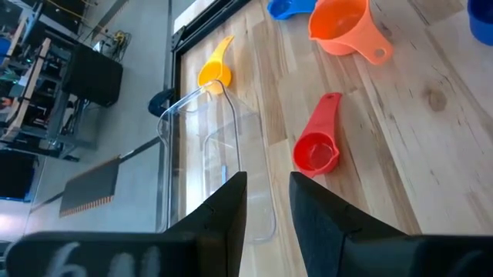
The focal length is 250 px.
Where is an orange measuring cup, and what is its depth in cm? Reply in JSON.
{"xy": [331, 31], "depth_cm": 40.5}
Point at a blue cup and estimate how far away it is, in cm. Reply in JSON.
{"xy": [480, 14], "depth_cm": 25.9}
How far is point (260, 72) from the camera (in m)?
0.492
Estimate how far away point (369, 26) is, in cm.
31.8
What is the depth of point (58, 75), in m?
3.075
